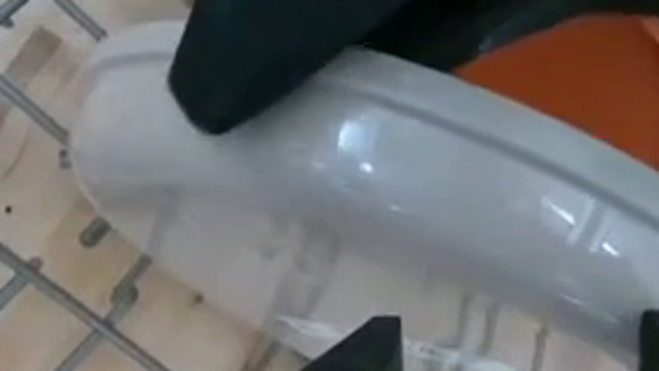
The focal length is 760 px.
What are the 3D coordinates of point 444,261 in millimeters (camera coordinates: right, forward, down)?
(17, 108, 11)

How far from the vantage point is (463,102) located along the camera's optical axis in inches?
4.10

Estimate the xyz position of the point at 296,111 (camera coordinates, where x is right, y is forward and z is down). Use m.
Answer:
(-0.004, 0.110, -0.010)

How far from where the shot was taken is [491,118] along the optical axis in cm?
10.3

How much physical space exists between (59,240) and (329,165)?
0.667ft

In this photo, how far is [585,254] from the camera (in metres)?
0.102

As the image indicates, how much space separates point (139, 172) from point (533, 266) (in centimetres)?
6.3

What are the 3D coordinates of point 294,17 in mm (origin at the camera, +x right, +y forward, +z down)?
(-4, 99, -21)

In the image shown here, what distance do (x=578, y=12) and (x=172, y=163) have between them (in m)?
0.066

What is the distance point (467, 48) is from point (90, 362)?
217 mm

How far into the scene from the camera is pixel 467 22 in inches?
4.31

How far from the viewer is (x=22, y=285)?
0.903 feet

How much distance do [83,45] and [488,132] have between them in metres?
0.228

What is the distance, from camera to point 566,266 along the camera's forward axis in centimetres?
10.2

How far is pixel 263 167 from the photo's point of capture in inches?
4.40

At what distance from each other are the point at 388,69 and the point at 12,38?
22.1 cm

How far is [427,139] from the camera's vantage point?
4.12 inches

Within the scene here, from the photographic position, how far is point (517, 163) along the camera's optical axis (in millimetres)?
103
